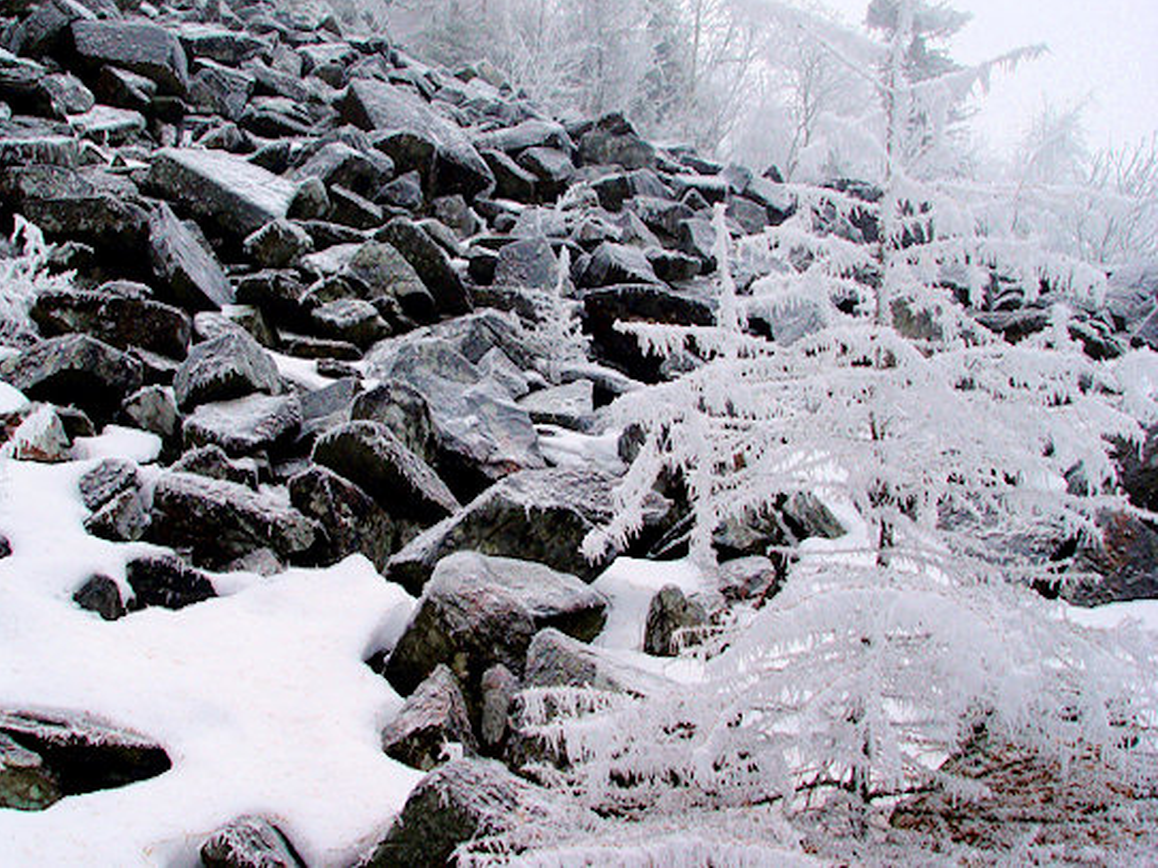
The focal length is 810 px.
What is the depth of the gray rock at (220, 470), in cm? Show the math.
Opposite edges: (171, 464), (258, 486)
Real size: about 39.1 cm
Size in pixels = sqrt((258 - 171)^2 + (486 - 464)^2) = 90 px
Distance from the camera = focal length * real size / size in pixels = 810 * 39.1 / 90 = 351.9 cm
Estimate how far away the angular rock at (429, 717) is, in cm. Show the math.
Opposite edges: (440, 664), (471, 755)
Real size: about 28.5 cm
Size in pixels = sqrt((471 - 440)^2 + (755 - 664)^2) = 96 px
Distance from the camera = focal length * real size / size in pixels = 810 * 28.5 / 96 = 240.5 cm
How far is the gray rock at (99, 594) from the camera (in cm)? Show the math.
Opposite edges: (75, 590), (125, 614)
Real size: about 18.8 cm
Size in pixels = sqrt((125 - 75)^2 + (614 - 590)^2) = 55 px
Distance from the camera = focal length * real size / size in pixels = 810 * 18.8 / 55 = 276.9 cm
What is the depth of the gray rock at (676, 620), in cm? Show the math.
Opposite edges: (672, 585), (672, 656)
Real size: about 26.8 cm
Size in pixels = 656 - 585 = 71 px
Distance from the camera = focal length * real size / size in pixels = 810 * 26.8 / 71 = 305.7 cm
